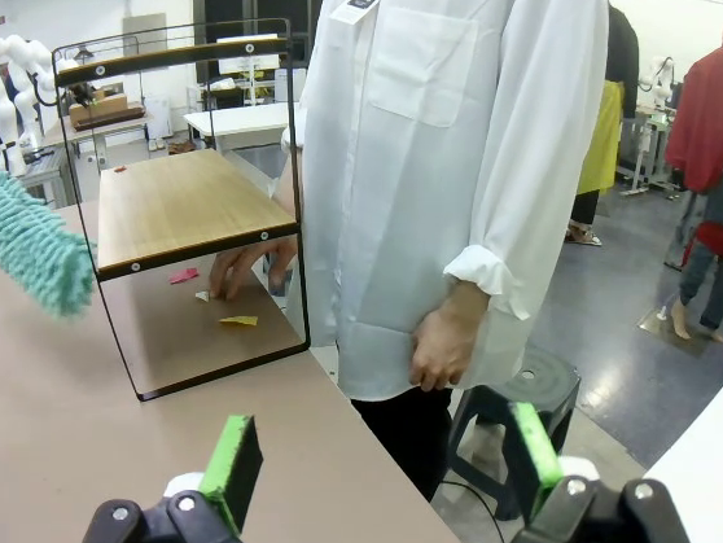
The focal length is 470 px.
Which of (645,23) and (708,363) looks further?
(645,23)

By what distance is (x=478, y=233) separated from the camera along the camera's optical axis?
56.9 cm

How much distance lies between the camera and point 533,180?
50.7 cm

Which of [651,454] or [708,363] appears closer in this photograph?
[651,454]

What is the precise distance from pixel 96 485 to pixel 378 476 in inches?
10.47

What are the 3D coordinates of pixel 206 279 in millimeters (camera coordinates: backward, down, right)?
(-693, 11, -239)

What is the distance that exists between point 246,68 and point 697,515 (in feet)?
19.05

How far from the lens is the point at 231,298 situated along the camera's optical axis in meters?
0.64

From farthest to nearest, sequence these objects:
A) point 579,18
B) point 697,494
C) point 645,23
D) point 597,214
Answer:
point 645,23 > point 597,214 > point 579,18 > point 697,494

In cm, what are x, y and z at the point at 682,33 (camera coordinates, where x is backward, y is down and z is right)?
(-380.3, -268.5, 353.9)

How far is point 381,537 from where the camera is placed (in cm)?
33.0

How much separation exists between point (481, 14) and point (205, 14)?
6.69 metres

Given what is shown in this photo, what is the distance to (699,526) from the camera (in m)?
0.30

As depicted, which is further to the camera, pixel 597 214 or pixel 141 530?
pixel 597 214

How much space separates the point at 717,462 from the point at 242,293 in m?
0.65

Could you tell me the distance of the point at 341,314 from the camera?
0.72 m

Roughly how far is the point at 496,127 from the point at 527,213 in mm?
108

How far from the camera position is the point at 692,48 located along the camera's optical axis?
12.383ft

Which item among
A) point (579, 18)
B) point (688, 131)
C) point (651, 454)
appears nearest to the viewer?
point (579, 18)

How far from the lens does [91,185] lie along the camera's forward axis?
309.5 cm

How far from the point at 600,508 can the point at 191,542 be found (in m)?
0.09

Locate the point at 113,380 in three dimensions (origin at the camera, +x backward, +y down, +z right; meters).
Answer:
(-0.484, 0.125, -0.291)

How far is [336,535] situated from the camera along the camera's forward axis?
0.33 meters
